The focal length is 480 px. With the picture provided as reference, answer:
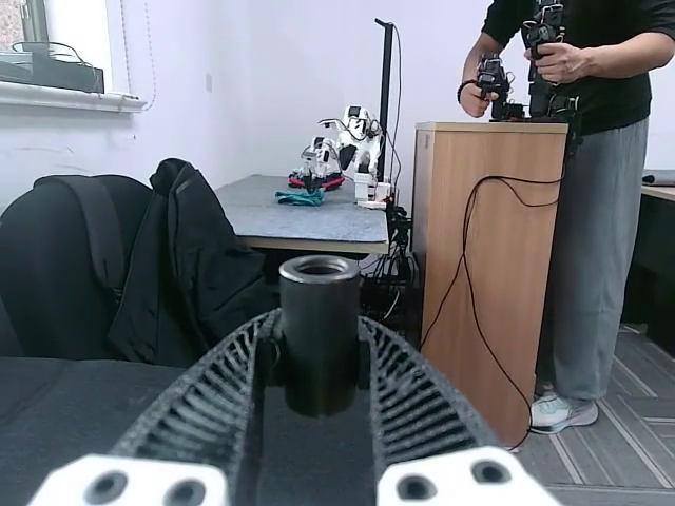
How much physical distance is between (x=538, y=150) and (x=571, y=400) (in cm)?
75.3

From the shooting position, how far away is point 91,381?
418 mm

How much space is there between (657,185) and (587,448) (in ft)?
3.594

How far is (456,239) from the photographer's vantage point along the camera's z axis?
45.81 inches

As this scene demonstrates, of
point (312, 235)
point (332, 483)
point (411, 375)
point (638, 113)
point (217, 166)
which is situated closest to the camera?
point (411, 375)

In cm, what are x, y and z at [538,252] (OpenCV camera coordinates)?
(50.2, 1.7, 117.4)

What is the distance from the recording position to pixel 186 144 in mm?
1214

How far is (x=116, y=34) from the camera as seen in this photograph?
3.006 ft

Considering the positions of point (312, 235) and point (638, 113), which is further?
point (638, 113)

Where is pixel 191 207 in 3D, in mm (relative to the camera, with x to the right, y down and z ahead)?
(-203, -55, 687)

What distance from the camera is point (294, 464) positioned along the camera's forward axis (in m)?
0.326

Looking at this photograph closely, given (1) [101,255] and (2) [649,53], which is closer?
(1) [101,255]

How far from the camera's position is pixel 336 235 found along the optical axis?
2.893 ft

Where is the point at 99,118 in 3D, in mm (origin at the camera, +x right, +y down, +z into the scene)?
(-426, -232, 878)

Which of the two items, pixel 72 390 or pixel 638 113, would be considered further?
pixel 638 113

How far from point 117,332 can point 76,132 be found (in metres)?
0.418

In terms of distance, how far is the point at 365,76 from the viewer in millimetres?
1628

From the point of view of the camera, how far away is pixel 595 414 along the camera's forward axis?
1383 millimetres

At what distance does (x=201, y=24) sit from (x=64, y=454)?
1.229m

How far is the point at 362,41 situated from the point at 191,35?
0.604 m

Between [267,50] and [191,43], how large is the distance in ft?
1.370

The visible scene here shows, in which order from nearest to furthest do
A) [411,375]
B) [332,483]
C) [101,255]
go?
[411,375] → [332,483] → [101,255]

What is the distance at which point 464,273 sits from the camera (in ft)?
3.898
